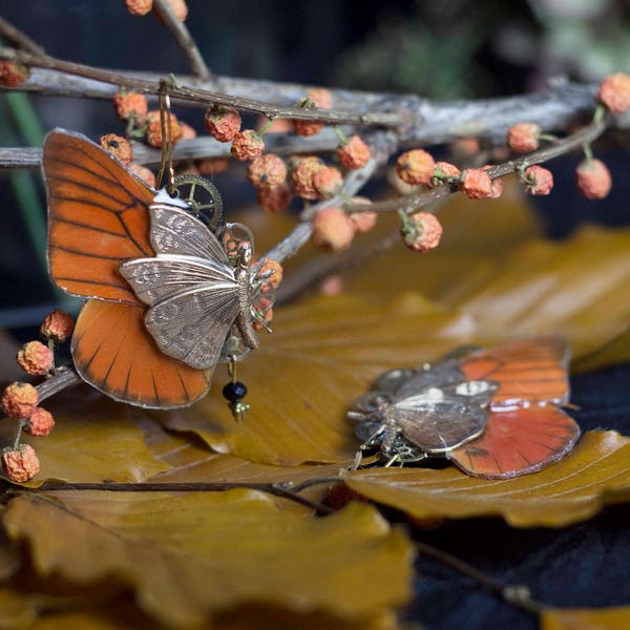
When the surface at column 312, row 331 and the thin twig located at column 179, row 487 are compared by camera distance, the farther is the surface at column 312, row 331.
When the dried bud on branch located at column 333, row 229 and the surface at column 380, row 330 are compared by camera distance, the farther is the surface at column 380, row 330.
When the butterfly wing earring located at column 140, row 275 and the surface at column 555, row 387 are compared by camera distance, the farther is the surface at column 555, row 387.
A straight line from the thin twig located at column 179, row 487 to the butterfly wing earring located at column 140, row 275 would be 3 centimeters long.
The distance between the camera and the surface at column 151, row 150 comes out to 23 centimeters.
Straight-line distance, the dried bud on branch located at column 333, row 229 to the silver butterfly body located at column 190, row 288: 3 centimeters.
The range from the camera to the silver butterfly body located at column 190, row 288 is 21 centimeters.
